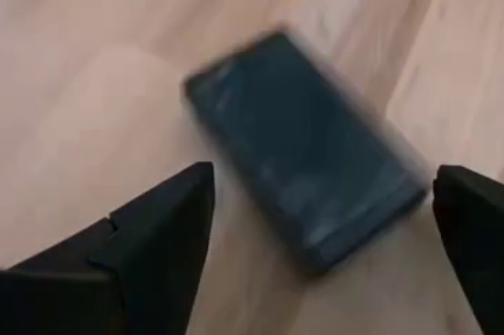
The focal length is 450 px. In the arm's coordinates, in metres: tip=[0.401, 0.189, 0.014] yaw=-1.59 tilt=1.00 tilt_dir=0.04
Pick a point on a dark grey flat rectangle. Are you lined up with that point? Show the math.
Dark grey flat rectangle: at (304, 181)
Spot straight below the gripper: (322, 178)
Error right in the picture ≈ -0.005 m
Error up in the picture ≈ -0.005 m
Picture right, in the arm's axes = (cos(yaw), sin(yaw)) = (cos(-1.59), sin(-1.59)) = (-0.019, -1.000)
Picture up, in the arm's axes = (-sin(yaw), cos(yaw)) = (1.000, -0.019)
Move = error right · picture right + error up · picture up = -0.005 · (-0.019, -1.000) + (-0.005) · (1.000, -0.019) = (-0.005, 0.005) m
Goal = tip + move = (0.401, 0.189) + (-0.005, 0.005) = (0.396, 0.194) m
Length of the move = √((-0.005)² + 0.005²) = 0.007 m
Lined up (within 0.02 m)? 0.007 < 0.02, so yes
